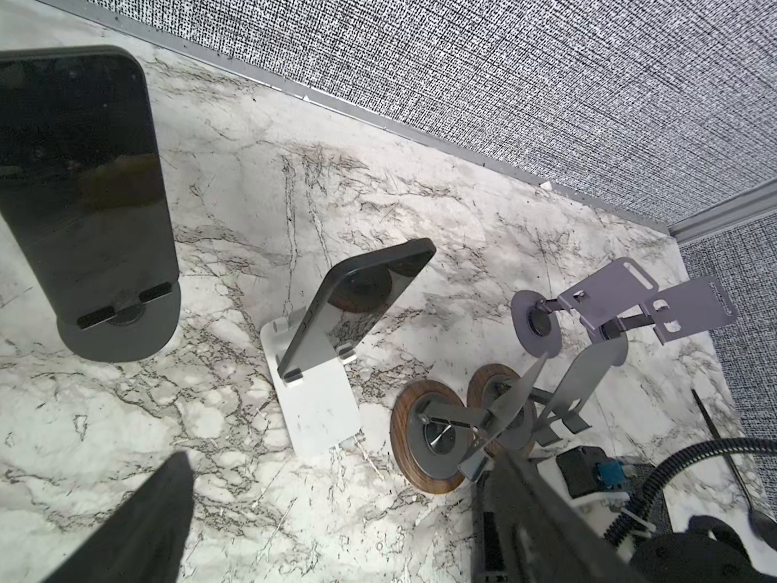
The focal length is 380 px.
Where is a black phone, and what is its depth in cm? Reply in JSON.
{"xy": [65, 173], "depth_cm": 17.6}
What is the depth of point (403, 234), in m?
0.443
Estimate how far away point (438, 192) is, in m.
0.493
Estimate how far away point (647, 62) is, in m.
0.468
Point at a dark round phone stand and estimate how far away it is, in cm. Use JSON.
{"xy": [119, 331], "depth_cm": 28.7}
